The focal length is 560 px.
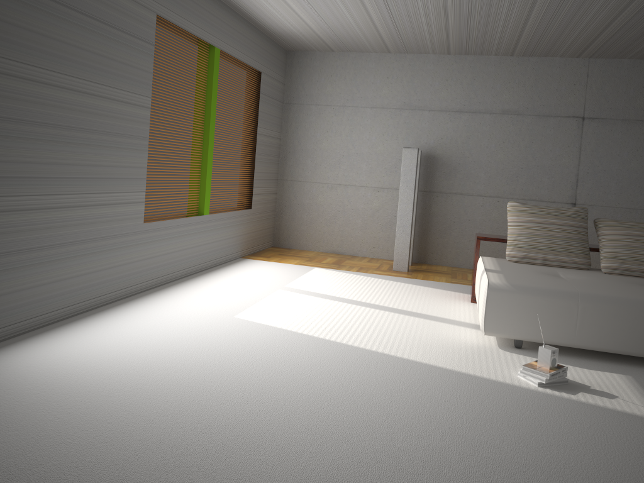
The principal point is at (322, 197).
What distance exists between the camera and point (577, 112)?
7.85m

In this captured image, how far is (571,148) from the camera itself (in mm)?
7881

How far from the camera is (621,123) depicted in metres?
7.72

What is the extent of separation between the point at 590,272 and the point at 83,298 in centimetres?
452

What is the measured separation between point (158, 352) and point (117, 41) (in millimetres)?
2547

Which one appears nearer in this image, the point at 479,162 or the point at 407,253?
the point at 407,253

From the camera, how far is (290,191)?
8892 mm

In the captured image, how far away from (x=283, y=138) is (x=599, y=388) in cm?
619

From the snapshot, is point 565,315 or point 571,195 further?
point 571,195

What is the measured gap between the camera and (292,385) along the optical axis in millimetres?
3293

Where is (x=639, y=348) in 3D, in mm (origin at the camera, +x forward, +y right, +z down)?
(4112, 2351, 1117)

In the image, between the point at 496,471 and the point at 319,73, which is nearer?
the point at 496,471

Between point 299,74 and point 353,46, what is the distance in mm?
1042

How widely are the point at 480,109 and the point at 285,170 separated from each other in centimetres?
313

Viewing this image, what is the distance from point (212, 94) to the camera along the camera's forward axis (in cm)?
636

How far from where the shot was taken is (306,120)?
8.80 metres

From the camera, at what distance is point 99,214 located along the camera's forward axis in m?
4.53

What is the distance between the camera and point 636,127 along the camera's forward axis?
7678 millimetres

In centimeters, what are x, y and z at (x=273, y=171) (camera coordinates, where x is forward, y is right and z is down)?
(868, -76, -40)

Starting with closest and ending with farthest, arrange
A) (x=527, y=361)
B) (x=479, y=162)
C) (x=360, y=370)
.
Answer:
(x=360, y=370) → (x=527, y=361) → (x=479, y=162)

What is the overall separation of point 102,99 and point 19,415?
257 cm

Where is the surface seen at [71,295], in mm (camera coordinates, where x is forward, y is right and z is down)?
(4289, -1933, 763)

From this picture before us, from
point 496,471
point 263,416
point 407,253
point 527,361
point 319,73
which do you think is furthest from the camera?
point 319,73
